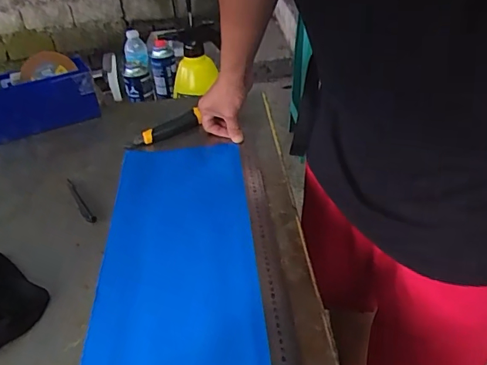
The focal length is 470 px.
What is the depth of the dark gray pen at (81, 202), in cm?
69.4
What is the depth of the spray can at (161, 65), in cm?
128.6
